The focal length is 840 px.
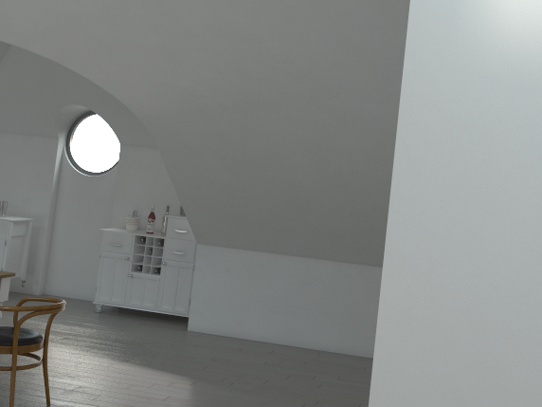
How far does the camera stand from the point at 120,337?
333 inches

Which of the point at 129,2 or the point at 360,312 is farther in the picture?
the point at 360,312

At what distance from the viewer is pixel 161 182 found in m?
9.95

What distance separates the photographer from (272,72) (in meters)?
6.54

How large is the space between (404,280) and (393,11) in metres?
2.88

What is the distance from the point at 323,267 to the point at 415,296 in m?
5.33

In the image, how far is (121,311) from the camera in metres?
9.83

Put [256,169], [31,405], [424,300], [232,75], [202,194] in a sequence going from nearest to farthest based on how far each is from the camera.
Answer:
[424,300], [31,405], [232,75], [256,169], [202,194]

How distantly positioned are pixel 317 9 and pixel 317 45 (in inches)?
14.2

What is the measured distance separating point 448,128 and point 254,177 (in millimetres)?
4572

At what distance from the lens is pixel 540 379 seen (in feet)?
10.5

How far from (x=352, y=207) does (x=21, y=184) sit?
15.2ft

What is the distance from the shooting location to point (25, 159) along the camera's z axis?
10452 millimetres

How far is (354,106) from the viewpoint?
21.7 ft

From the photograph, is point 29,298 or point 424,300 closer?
point 424,300

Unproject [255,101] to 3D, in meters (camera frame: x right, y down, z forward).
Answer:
(-0.13, -0.84, 6.88)

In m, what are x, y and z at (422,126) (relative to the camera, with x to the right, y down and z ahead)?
(0.61, -0.31, 3.32)

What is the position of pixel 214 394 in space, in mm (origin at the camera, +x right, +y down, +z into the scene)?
(-423, 1457, 6685)

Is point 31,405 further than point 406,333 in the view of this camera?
Yes

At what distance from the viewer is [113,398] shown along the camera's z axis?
20.8 ft

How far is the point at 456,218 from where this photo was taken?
3.29m

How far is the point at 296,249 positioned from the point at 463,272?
17.7 feet

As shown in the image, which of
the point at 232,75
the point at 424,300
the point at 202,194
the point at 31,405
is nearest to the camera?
the point at 424,300
